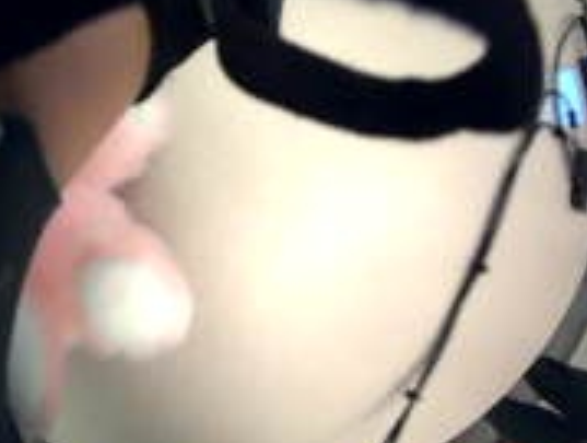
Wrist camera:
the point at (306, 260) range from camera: 14 centimeters
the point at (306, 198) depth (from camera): 14 centimeters
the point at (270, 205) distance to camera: 13 centimeters
